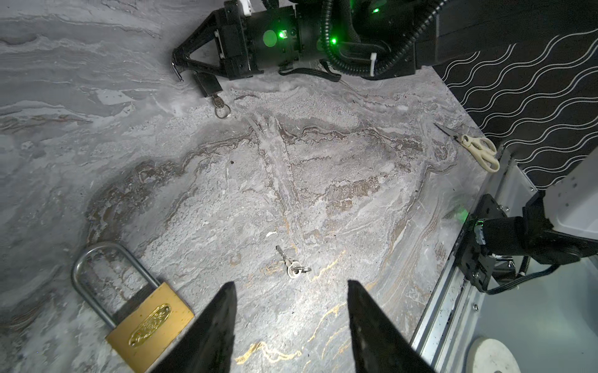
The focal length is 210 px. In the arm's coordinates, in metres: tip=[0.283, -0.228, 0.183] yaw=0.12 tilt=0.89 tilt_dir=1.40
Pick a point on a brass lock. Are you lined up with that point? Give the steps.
Brass lock: pixel (151, 323)
Spot straight below the gripper: (242, 274)
Offset right in the picture: about -0.082 m
Offset up in the picture: about -0.036 m
Picture right, in the arm's axes = (cos(yaw), sin(yaw)) = (cos(0.12), sin(0.12)) = (0.993, 0.120)
Picture up, in the arm's axes = (-sin(yaw), cos(yaw)) = (-0.120, 0.993)
Move = offset right * picture right + offset up * picture up = -0.082 * (0.993, 0.120) + (-0.036) * (-0.120, 0.993) = (-0.077, -0.046) m
Target = tip + move = (0.283, -0.228) + (-0.077, -0.046) = (0.206, -0.274) m
Length of the move = sqrt((-0.077)^2 + (-0.046)^2) = 0.090 m
Lined up (within 0.02 m)? 0.090 >= 0.02, so no
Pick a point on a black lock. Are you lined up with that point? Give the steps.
Black lock: pixel (207, 85)
Spot straight below the gripper: (242, 274)
Offset right in the picture: about -0.067 m
Offset up in the picture: about 0.228 m
Picture right, in the arm's axes = (cos(yaw), sin(yaw)) = (cos(0.12), sin(0.12)) = (0.993, 0.120)
Picture up, in the arm's axes = (-sin(yaw), cos(yaw)) = (-0.120, 0.993)
Move = offset right * picture right + offset up * picture up = -0.067 * (0.993, 0.120) + 0.228 * (-0.120, 0.993) = (-0.094, 0.218) m
Target = tip + move = (0.283, -0.228) + (-0.094, 0.218) = (0.189, -0.010) m
Length of the move = sqrt((-0.094)^2 + 0.218^2) = 0.237 m
Lined up (within 0.02 m)? 0.237 >= 0.02, so no
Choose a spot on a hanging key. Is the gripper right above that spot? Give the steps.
Hanging key: pixel (220, 103)
Spot straight below the gripper: (242, 274)
Offset right in the picture: about -0.048 m
Offset up in the picture: about 0.210 m
Picture right, in the arm's axes = (cos(yaw), sin(yaw)) = (cos(0.12), sin(0.12)) = (0.993, 0.120)
Picture up, in the arm's axes = (-sin(yaw), cos(yaw)) = (-0.120, 0.993)
Move = offset right * picture right + offset up * picture up = -0.048 * (0.993, 0.120) + 0.210 * (-0.120, 0.993) = (-0.073, 0.203) m
Target = tip + move = (0.283, -0.228) + (-0.073, 0.203) = (0.210, -0.025) m
Length of the move = sqrt((-0.073)^2 + 0.203^2) = 0.216 m
Lined up (within 0.02 m)? 0.216 >= 0.02, so no
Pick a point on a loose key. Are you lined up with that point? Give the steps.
Loose key: pixel (291, 264)
Spot straight below the gripper: (242, 274)
Offset right in the picture: about 0.062 m
Offset up in the picture: about 0.009 m
Picture right, in the arm's axes = (cos(yaw), sin(yaw)) = (cos(0.12), sin(0.12)) = (0.993, 0.120)
Picture up, in the arm's axes = (-sin(yaw), cos(yaw)) = (-0.120, 0.993)
Move = offset right * picture right + offset up * picture up = 0.062 * (0.993, 0.120) + 0.009 * (-0.120, 0.993) = (0.060, 0.016) m
Target = tip + move = (0.283, -0.228) + (0.060, 0.016) = (0.343, -0.212) m
Length of the move = sqrt(0.060^2 + 0.016^2) = 0.062 m
Lined up (within 0.02 m)? 0.062 >= 0.02, so no
